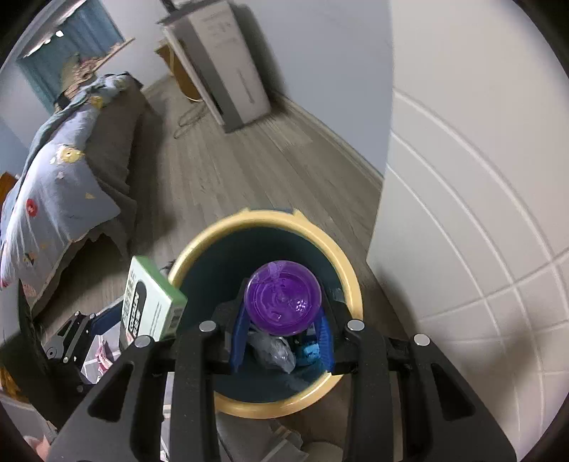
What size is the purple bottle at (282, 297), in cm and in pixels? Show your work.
Real span ~ 3.4 cm
Endpoints: (267, 332), (298, 263)
Span in the image = sqrt((298 - 267)**2 + (332 - 263)**2) = 76 px
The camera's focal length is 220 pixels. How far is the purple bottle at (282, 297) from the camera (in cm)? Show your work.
Distance = focal length * real span / span in the image = 220 * 3.4 / 76 = 9.8 cm
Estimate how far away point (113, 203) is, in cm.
57.0
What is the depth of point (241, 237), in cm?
30.9
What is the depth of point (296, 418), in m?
0.35
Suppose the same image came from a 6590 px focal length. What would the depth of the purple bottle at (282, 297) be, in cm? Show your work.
Distance = focal length * real span / span in the image = 6590 * 3.4 / 76 = 294.8 cm
